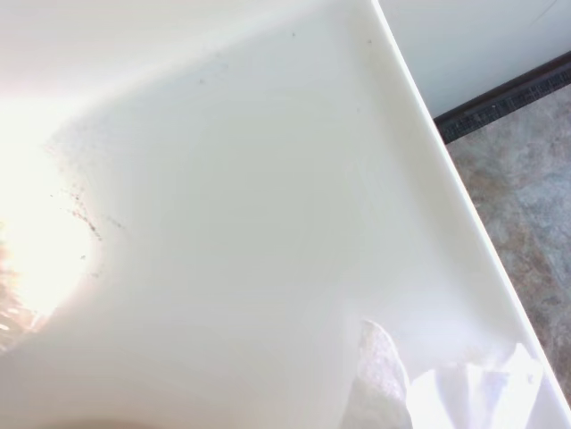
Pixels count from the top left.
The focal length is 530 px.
[request] Along the viewing direction, how far away is the surface at <476, 176>? (in millimetres)
[reply] around 1037 mm
[request] Range to the surface at <353, 138>? (in millimetres)
[reply] around 183 mm
[request] Distance, the surface at <317, 45> to the surface at <511, 259>? (in millimetres)
[reply] around 956 mm
[request] distance from camera to the surface at <511, 259>? (in millimetres)
[reply] around 1034 mm
[request] Roughly how far is the surface at <353, 138> from the surface at <259, 152> in the actual scene? (in millimetres)
[reply] around 33 mm
[request] So is the surface at <483, 371> further from the camera than 400 mm, would you say?
[reply] no
[request] Give the depth of the surface at <317, 45> relative to the camera. (in millimetres)
[reply] around 183 mm
[request] How far does the camera sit from the surface at <171, 205>? (in millimetres)
[reply] around 182 mm
